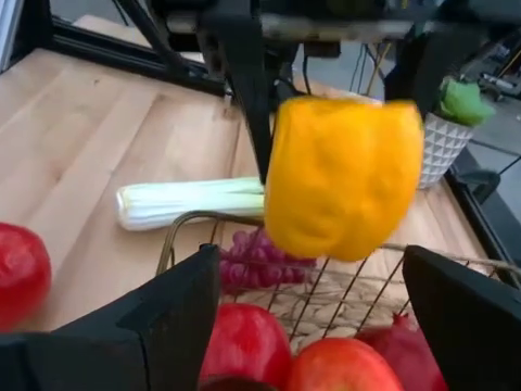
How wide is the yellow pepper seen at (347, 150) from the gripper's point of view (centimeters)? 6.4 cm
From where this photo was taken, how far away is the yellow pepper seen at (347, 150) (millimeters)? 139 mm
